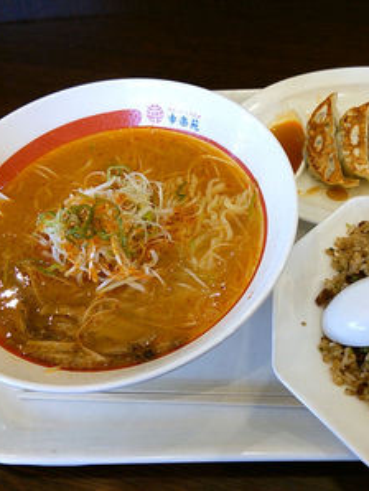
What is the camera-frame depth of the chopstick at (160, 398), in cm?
34.1
